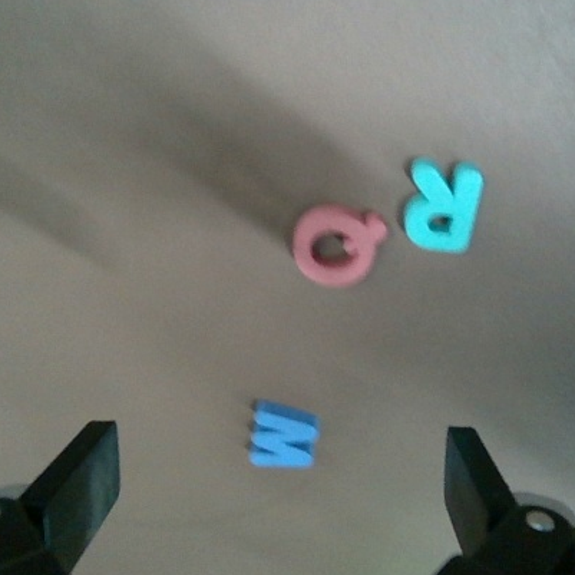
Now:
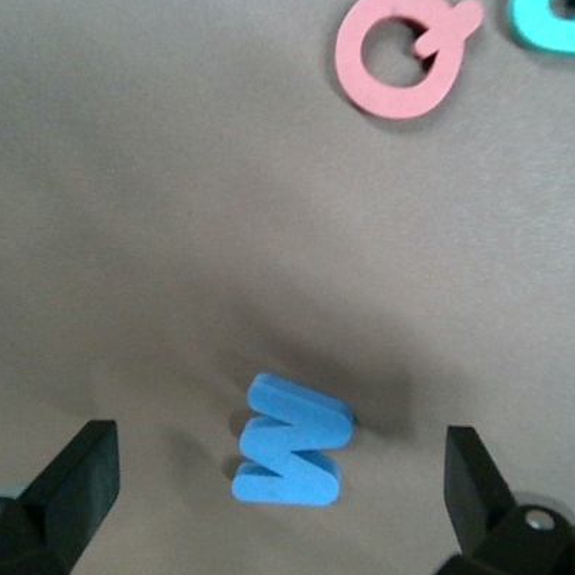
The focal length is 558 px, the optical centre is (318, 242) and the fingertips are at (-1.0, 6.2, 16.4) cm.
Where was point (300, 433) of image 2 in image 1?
[287, 435]
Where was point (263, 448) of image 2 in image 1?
[265, 441]
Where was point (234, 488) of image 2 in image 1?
[249, 459]
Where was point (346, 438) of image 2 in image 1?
[316, 437]
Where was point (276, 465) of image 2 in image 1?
[274, 449]
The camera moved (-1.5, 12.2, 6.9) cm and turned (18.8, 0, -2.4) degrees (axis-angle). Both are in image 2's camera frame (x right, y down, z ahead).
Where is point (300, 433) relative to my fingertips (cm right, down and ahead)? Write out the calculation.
Same point in image 1: (287, 435)
Lens distortion: small
With the camera's turn undone = (287, 435) rotated by (-18.8, 0, 2.4) degrees = (267, 674)
Shift in y = 674 − 433 = 241 px
Pixels from centre = 674 − 242 = 432 px
Depth = (focal length × move down − pixels from centre × move ahead) / shift = (558 × 12.2 − 432 × 6.9) / 241 = (6807.6 − 2980.8) / 241 = 3826.8 / 241 = 15.9 cm
Right of the camera = (x − centre x) × depth / focal length = (300 − 318) × 15.9 / 558 = -0.5 cm
Down from the camera = (y − centre y) × depth / focal length = (433 − 242) × 15.9 / 558 = 5.4 cm
Offset = (right, down, depth) − fingertips = (-0.5, 5.4, 15.9) − (-1.0, 6.2, 16.4) = (0.5, -0.8, -0.5) cm
Between the fingers? yes
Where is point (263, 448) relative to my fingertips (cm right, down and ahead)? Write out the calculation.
Same point in image 1: (265, 441)
Lens distortion: small
With the camera's turn undone = (265, 441) rotated by (-18.8, 0, 2.4) degrees = (240, 681)
Shift in y = 681 − 448 = 233 px
Pixels from centre = 681 − 242 = 439 px
Depth = (focal length × move down − pixels from centre × move ahead) / shift = (558 × 12.2 − 439 × 6.9) / 233 = (6807.6 − 3029.1) / 233 = 3778.5 / 233 = 16.2 cm
Right of the camera = (x − centre x) × depth / focal length = (263 − 318) × 16.2 / 558 = -1.6 cm
Down from the camera = (y − centre y) × depth / focal length = (448 − 242) × 16.2 / 558 = 6.0 cm
Offset = (right, down, depth) − fingertips = (-1.6, 6.0, 16.2) − (-1.0, 6.2, 16.4) = (-0.6, -0.2, -0.2) cm
Between the fingers? yes
